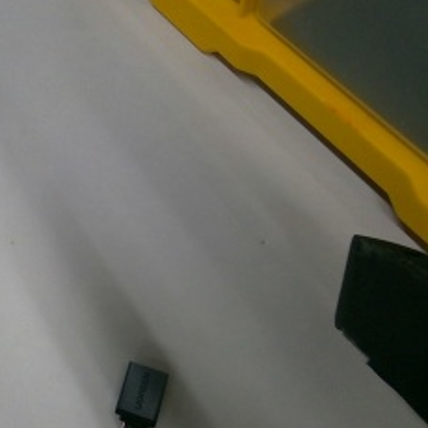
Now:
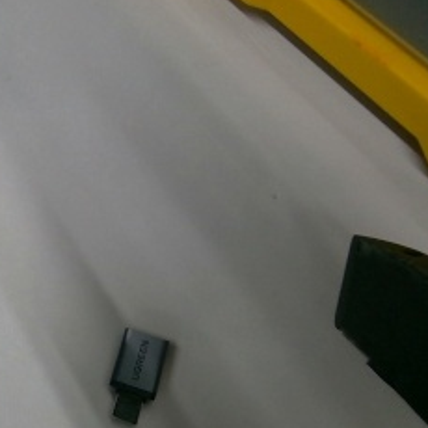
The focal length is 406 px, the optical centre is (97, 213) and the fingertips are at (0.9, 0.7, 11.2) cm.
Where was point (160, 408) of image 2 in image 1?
out of view
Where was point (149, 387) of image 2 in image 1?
[151, 416]
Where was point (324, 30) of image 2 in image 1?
[306, 98]
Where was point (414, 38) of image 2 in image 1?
[381, 110]
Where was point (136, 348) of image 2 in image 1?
[139, 380]
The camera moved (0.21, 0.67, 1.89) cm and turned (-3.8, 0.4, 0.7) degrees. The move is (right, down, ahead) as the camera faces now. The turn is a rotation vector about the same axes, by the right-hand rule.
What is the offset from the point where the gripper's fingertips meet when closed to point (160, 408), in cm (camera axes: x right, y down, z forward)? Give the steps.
Same point in image 1: out of view, so can't triangulate
Depth by eye ≈ 12.6 cm
Right of the camera = (x − centre x) × depth ÷ focal length = (160 − 97) × 12.6 ÷ 406 = 2.0 cm
Down from the camera = (y − centre y) × depth ÷ focal length = (408 − 213) × 12.6 ÷ 406 = 6.1 cm
Offset = (right, down, depth) − fingertips = (2.0, 6.1, 12.6) − (0.9, 0.7, 11.2) = (1.1, 5.4, 1.4) cm
Between the fingers? no
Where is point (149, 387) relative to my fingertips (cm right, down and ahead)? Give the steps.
Same point in image 1: (151, 416)
Lens distortion: small
Without the rotation = (151, 416) rotated by (3.8, -0.4, -0.7) degrees = (149, 383)
Shift in y = 383 − 387 = -4 px, too small to triangulate
Depth by eye ≈ 12.1 cm
Right of the camera = (x − centre x) × depth ÷ focal length = (149 − 97) × 12.1 ÷ 406 = 1.5 cm
Down from the camera = (y − centre y) × depth ÷ focal length = (387 − 213) × 12.1 ÷ 406 = 5.2 cm
Offset = (right, down, depth) − fingertips = (1.5, 5.2, 12.1) − (0.9, 0.7, 11.2) = (0.6, 4.5, 0.9) cm
Between the fingers? no
